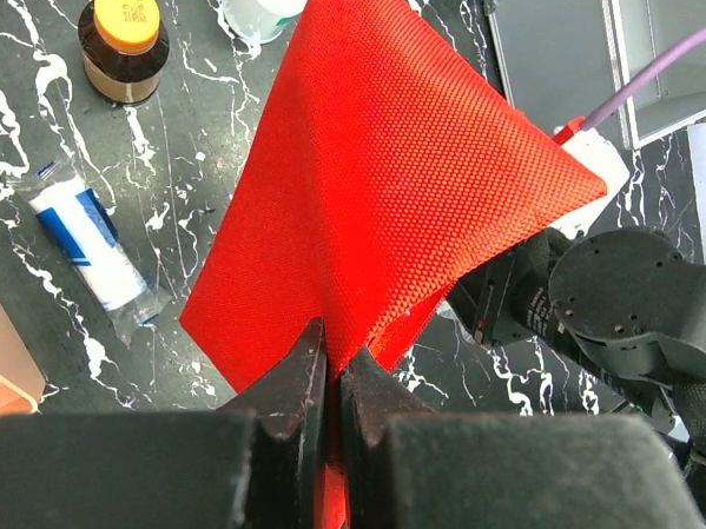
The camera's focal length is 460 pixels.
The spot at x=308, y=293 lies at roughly 14 centimeters from the camera.
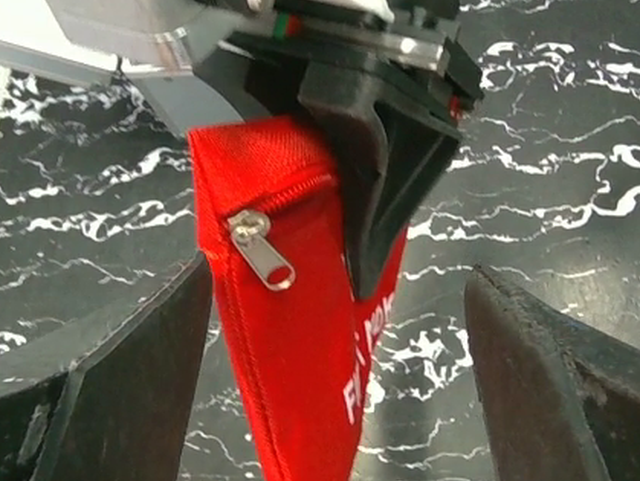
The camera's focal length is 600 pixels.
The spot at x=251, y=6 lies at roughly 12 centimeters from the camera.
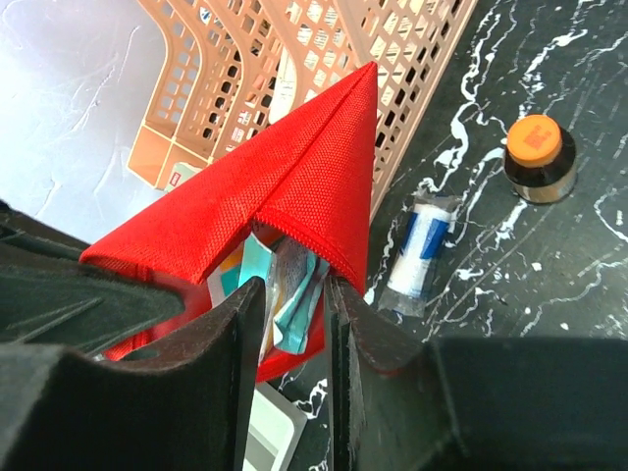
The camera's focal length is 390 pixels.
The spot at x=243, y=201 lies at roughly 14 centimeters from the camera.
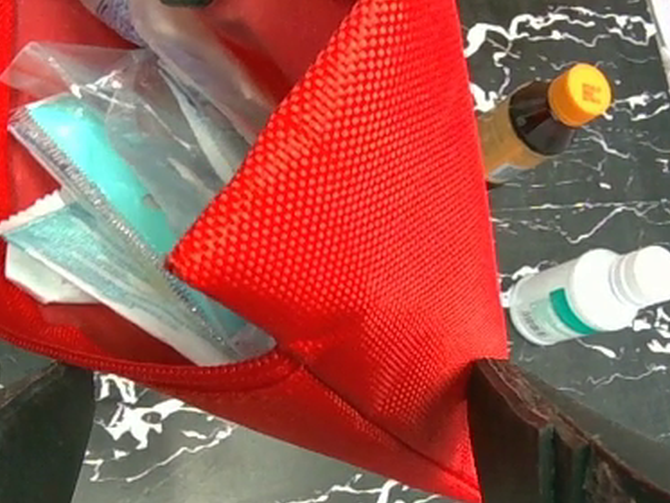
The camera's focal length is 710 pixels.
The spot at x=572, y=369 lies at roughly 45 centimeters from the camera.
